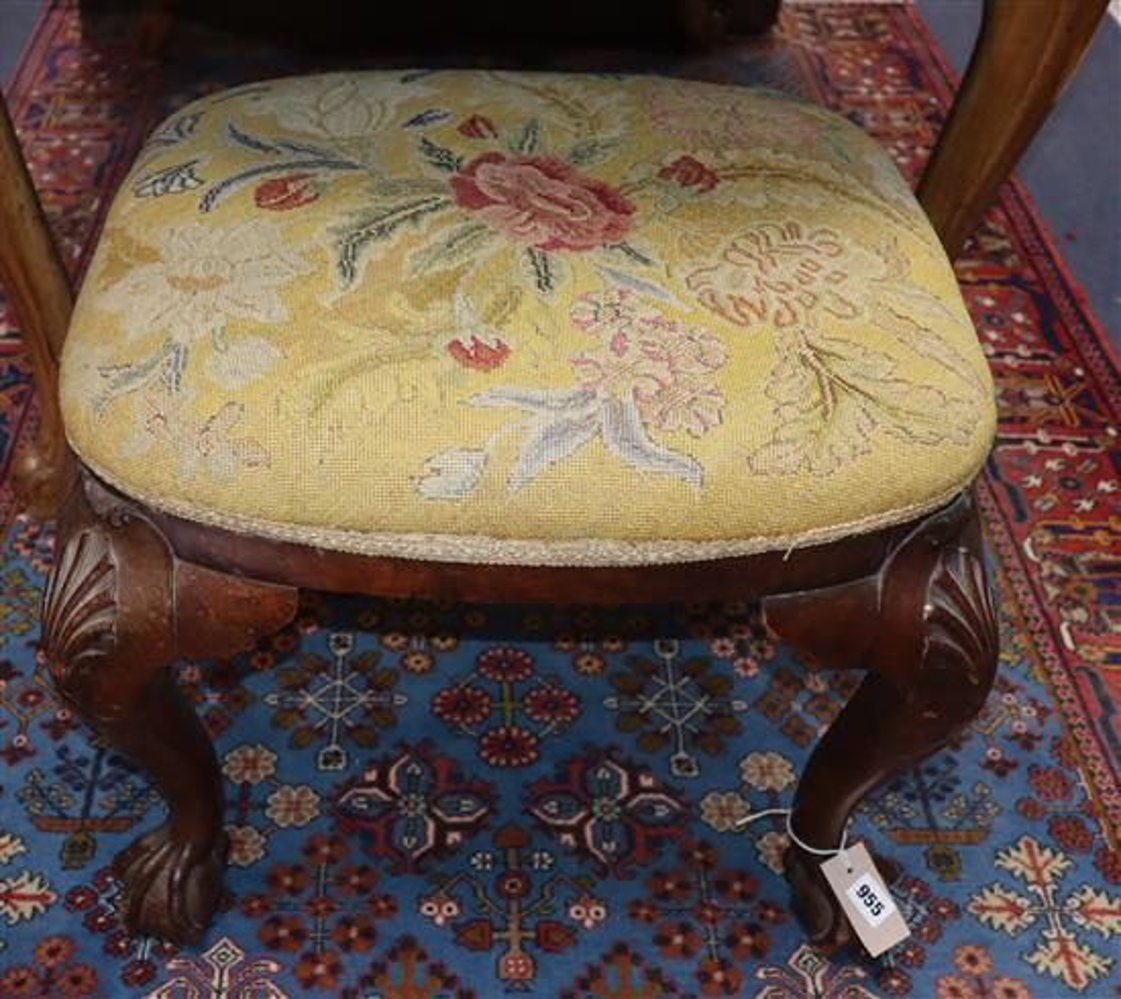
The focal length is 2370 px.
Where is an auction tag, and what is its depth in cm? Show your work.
Position in the image: (865, 900)
Endpoints: (840, 853), (891, 947)
Span in pixels = sqrt((891 - 840)**2 + (947 - 853)**2) = 107 px
Real span ~ 7.1 cm
Depth = focal length * real span / span in pixels = 2370 * 7.1 / 107 = 157.3 cm
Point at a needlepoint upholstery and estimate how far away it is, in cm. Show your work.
Position in the image: (526, 325)
Endpoints: (78, 308), (975, 341)
Span in pixels = sqrt((975 - 78)**2 + (341 - 308)**2) = 898 px
Real span ~ 51.3 cm
Depth = focal length * real span / span in pixels = 2370 * 51.3 / 898 = 135.4 cm
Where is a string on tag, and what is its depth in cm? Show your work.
Position in the image: (795, 834)
Endpoints: (744, 816), (850, 865)
Span in pixels = sqrt((850 - 744)**2 + (865 - 816)**2) = 117 px
Real span ~ 7.9 cm
Depth = focal length * real span / span in pixels = 2370 * 7.9 / 117 = 160.0 cm
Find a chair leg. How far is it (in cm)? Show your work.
Position in the image: (899, 686)
Endpoints: (797, 914), (965, 494)
Span in pixels = sqrt((965 - 797)**2 + (914 - 494)**2) = 452 px
Real span ~ 26.8 cm
Depth = focal length * real span / span in pixels = 2370 * 26.8 / 452 = 140.5 cm
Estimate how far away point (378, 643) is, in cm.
183.7
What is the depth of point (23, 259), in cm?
173.3
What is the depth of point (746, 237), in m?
1.422
